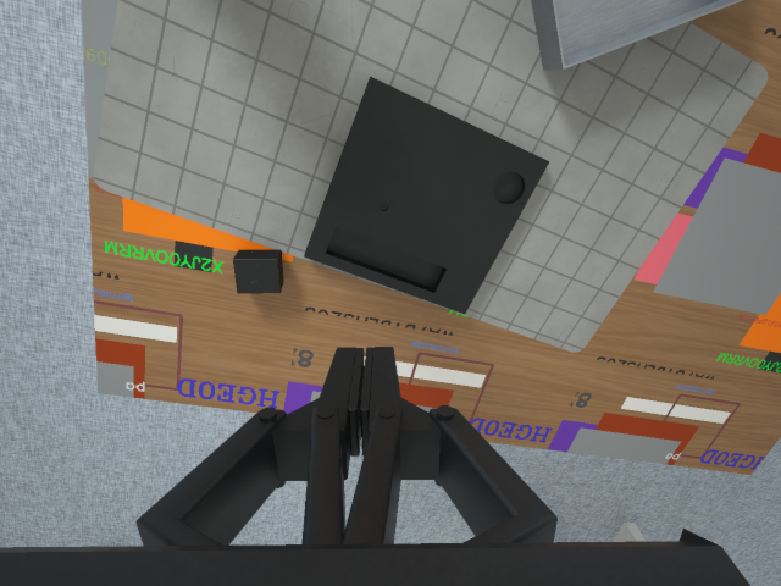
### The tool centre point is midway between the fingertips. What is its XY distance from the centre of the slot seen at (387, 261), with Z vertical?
100 mm

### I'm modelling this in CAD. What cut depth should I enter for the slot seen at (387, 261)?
13 mm

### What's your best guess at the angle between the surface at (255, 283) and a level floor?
0°

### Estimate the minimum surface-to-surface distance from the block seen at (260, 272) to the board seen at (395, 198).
26 mm

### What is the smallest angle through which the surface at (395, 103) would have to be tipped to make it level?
0°

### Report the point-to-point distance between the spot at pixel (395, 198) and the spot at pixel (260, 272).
166 mm

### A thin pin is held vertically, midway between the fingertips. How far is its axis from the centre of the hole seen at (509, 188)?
164 mm

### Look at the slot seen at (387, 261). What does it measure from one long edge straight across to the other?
33 mm

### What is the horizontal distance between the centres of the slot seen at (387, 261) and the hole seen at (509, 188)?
153 mm

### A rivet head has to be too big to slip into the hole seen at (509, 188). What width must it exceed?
34 mm

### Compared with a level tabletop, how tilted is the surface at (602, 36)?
1°

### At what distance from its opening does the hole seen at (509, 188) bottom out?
8 mm

